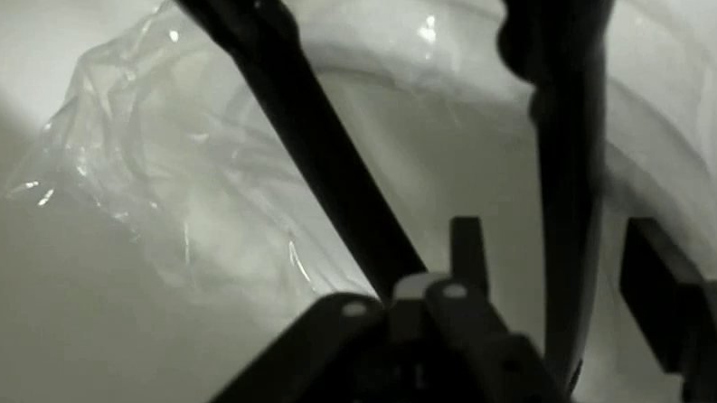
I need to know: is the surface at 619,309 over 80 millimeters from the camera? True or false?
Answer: true
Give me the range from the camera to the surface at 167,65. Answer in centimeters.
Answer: The surface at 167,65 lies at roughly 22.8 centimeters from the camera.
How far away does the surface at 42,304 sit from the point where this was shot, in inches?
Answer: Relative to the camera, the surface at 42,304 sits at a depth of 11.3 inches.
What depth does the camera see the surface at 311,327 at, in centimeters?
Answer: The camera is separated from the surface at 311,327 by 11.4 centimeters.
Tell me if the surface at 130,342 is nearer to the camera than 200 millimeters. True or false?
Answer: false
